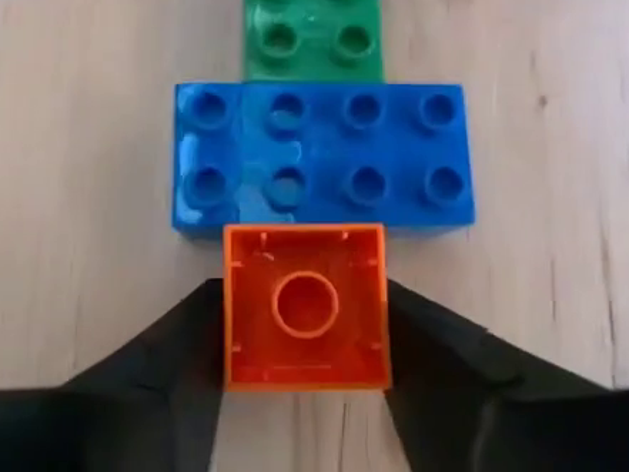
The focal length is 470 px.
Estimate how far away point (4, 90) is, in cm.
11.8
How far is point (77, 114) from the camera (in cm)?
11.8
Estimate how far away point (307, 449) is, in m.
0.11
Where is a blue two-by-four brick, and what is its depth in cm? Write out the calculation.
Position in the image: (300, 151)
Edges: (174, 159), (468, 159)
Apparent size = 468 - 174 = 294 px
True size ≈ 6.1 cm
Distance from the camera = focal length · true size / apparent size = 470 · 6.1 / 294 = 9.8 cm
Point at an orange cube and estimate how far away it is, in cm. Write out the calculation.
Position in the image: (305, 274)
Edges: (307, 226), (307, 390)
Apparent size = 390 - 226 = 164 px
True size ≈ 3.1 cm
Distance from the camera = focal length · true size / apparent size = 470 · 3.1 / 164 = 8.9 cm
